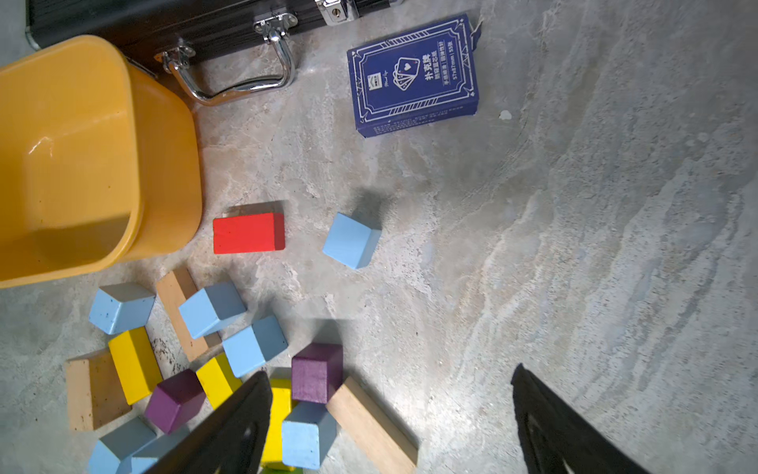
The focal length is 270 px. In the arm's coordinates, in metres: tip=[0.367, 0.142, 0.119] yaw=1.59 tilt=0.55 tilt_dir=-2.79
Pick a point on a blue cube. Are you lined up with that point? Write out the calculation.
Blue cube: at (351, 239)
Going straight down, the gripper lands at: (415, 312)
Gap right in the picture ≈ -0.043 m
Gap up in the picture ≈ 0.052 m
Picture right, in the arm's axes = (cos(yaw), sin(yaw)) = (cos(1.59), sin(1.59)) = (-0.019, 1.000)
Picture up, in the arm's axes = (-sin(yaw), cos(yaw)) = (-1.000, -0.019)
Move = gap right × picture right + gap up × picture up = -0.043 × (-0.019, 1.000) + 0.052 × (-1.000, -0.019) = (-0.051, -0.044) m
Goal = tip + move = (0.367, 0.142) + (-0.051, -0.044) = (0.316, 0.098) m
Distance to move = √((-0.051)² + (-0.044)²) = 0.067 m
Lined up (within 0.02 m)? 0.067 ≥ 0.02, so no
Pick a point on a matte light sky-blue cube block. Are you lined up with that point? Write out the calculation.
Matte light sky-blue cube block: at (214, 307)
Going straight down, the gripper lands at: (415, 312)
Gap right in the picture ≈ -0.156 m
Gap up in the picture ≈ 0.001 m
Picture right, in the arm's axes = (cos(yaw), sin(yaw)) = (cos(1.59), sin(1.59)) = (-0.019, 1.000)
Picture up, in the arm's axes = (-sin(yaw), cos(yaw)) = (-1.000, -0.019)
Move = gap right × picture right + gap up × picture up = -0.156 × (-0.019, 1.000) + 0.001 × (-1.000, -0.019) = (0.002, -0.156) m
Goal = tip + move = (0.367, 0.142) + (0.002, -0.156) = (0.369, -0.014) m
Distance to move = √(0.002² + (-0.156)²) = 0.156 m
Lined up (within 0.02 m)? 0.156 ≥ 0.02, so no
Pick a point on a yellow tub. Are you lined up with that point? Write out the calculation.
Yellow tub: at (101, 198)
Going straight down, the gripper lands at: (415, 312)
Gap right in the picture ≈ -0.318 m
Gap up in the picture ≈ 0.091 m
Picture right, in the arm's axes = (cos(yaw), sin(yaw)) = (cos(1.59), sin(1.59)) = (-0.019, 1.000)
Picture up, in the arm's axes = (-sin(yaw), cos(yaw)) = (-1.000, -0.019)
Move = gap right × picture right + gap up × picture up = -0.318 × (-0.019, 1.000) + 0.091 × (-1.000, -0.019) = (-0.085, -0.320) m
Goal = tip + move = (0.367, 0.142) + (-0.085, -0.320) = (0.282, -0.178) m
Distance to move = √((-0.085)² + (-0.320)²) = 0.331 m
Lined up (within 0.02 m)? 0.331 ≥ 0.02, so no
